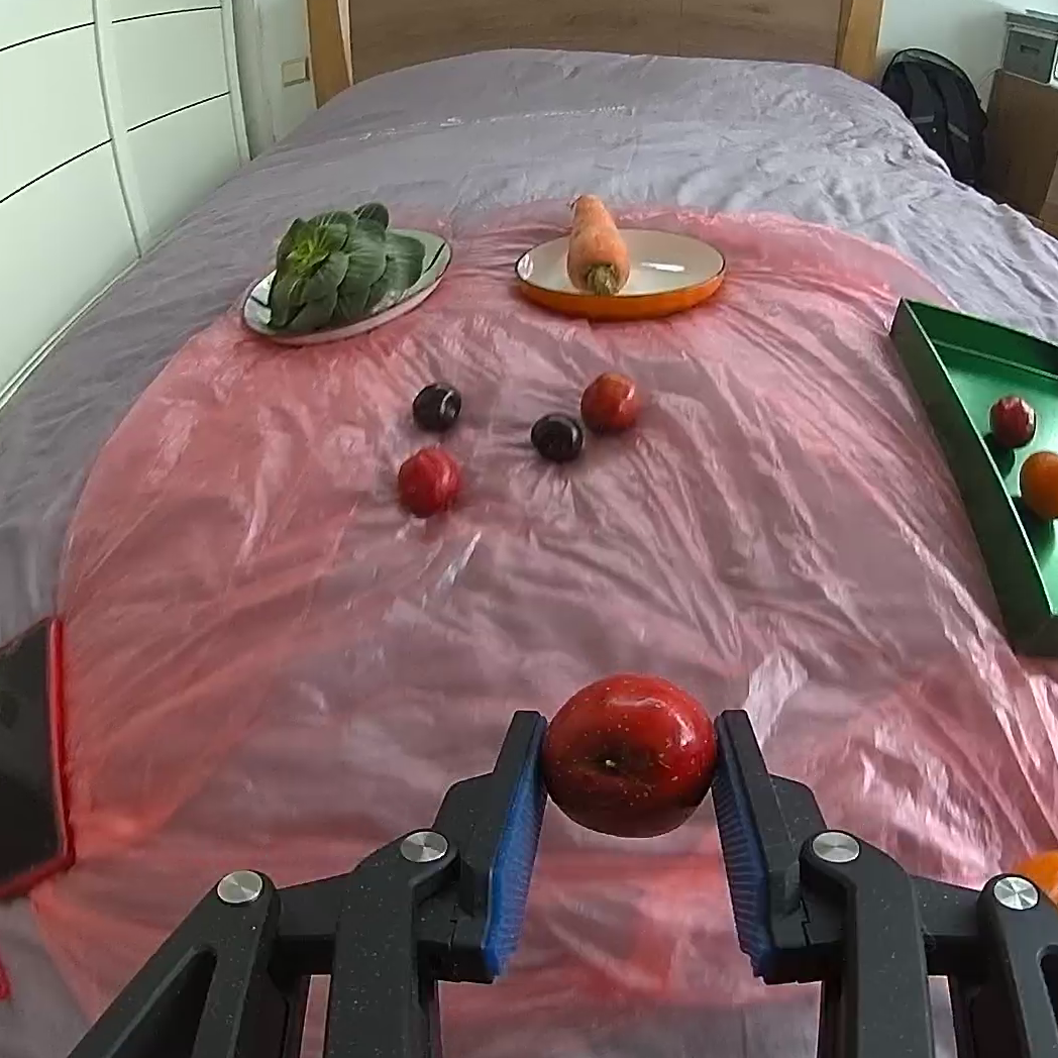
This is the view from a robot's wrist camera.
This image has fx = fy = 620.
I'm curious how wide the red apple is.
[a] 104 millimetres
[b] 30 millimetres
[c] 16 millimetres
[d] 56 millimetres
[b]
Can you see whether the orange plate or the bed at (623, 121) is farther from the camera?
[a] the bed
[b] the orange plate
[a]
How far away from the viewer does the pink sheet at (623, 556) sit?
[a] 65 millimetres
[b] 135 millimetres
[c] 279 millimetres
[c]
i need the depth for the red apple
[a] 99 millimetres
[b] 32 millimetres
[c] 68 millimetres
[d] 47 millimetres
[a]
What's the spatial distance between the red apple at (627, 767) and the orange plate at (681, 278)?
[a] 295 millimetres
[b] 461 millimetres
[b]
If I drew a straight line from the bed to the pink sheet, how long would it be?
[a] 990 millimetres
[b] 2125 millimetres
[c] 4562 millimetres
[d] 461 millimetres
[a]
